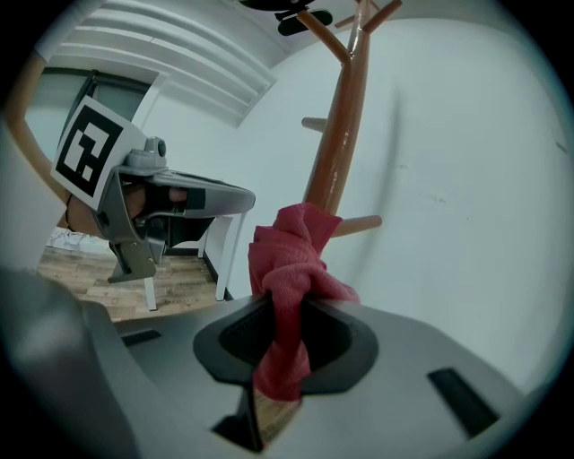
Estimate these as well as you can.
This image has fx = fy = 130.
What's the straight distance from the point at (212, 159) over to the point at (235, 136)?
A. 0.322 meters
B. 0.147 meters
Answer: A
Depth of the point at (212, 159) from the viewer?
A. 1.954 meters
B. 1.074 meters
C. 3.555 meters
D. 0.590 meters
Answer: B
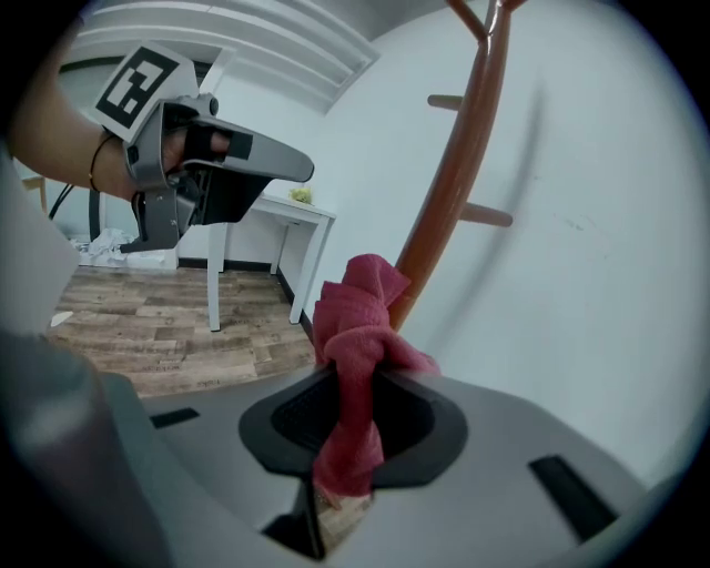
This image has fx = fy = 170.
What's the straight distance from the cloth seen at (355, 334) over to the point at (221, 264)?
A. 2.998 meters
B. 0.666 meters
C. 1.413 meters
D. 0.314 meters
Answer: C
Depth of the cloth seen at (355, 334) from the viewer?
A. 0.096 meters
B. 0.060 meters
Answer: A
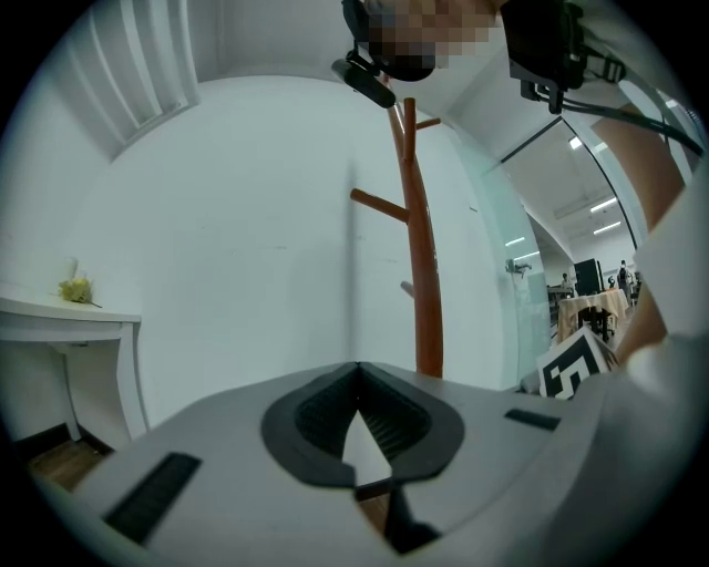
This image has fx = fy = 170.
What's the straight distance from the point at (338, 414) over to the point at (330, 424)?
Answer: 0.009 meters
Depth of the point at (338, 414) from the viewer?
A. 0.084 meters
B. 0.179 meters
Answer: A
